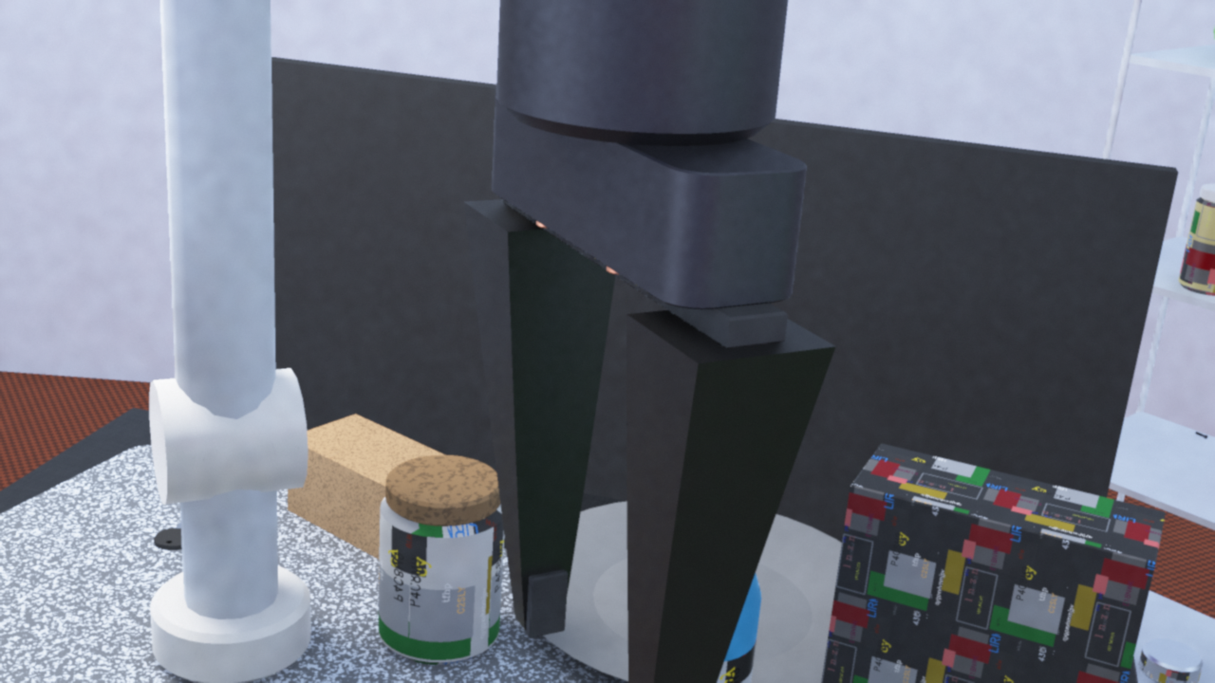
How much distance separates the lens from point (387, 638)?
0.856 m

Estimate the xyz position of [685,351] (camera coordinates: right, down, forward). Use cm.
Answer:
(1.4, 0.2, 24.6)

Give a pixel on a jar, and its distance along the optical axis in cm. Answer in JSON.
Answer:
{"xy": [440, 560], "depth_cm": 82.2}

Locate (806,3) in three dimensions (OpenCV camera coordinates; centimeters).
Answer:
(45.9, -78.1, 320.5)

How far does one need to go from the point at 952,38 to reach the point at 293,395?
2.721 m

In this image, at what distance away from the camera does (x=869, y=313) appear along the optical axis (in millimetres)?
1247

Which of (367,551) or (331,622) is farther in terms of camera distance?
(367,551)

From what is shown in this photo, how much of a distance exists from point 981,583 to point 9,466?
9.319ft

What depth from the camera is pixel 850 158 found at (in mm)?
1207

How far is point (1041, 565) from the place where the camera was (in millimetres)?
657

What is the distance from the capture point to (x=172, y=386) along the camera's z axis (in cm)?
78.2

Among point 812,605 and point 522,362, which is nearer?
point 522,362

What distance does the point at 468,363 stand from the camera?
4.498 ft

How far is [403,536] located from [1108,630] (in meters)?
0.395

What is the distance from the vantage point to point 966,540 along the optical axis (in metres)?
0.670

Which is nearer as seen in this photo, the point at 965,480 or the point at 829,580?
the point at 965,480

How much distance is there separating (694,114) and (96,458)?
36.95 inches

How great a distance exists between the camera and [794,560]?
993 mm
